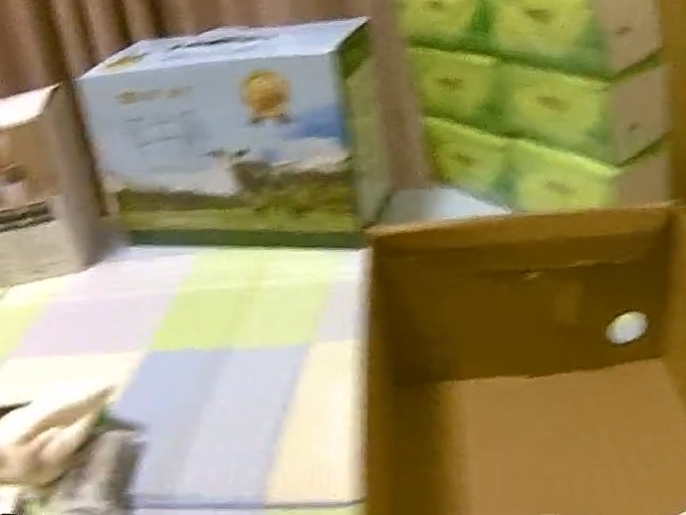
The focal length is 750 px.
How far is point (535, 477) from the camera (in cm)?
45.1
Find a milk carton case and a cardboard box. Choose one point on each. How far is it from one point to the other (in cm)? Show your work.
Milk carton case: pixel (228, 132), depth ≈ 70.0 cm
Cardboard box: pixel (7, 168), depth ≈ 72.5 cm
Difference in the image plane ≈ 23.4 cm
Depth difference = 72.5 - 70.0 = 2.5 cm
Straight-line distance = √(difference in the image plane² + depth difference²) = √(23.4² + 2.5²) = 23.5 cm
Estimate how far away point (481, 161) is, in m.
0.746
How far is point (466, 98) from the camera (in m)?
0.712
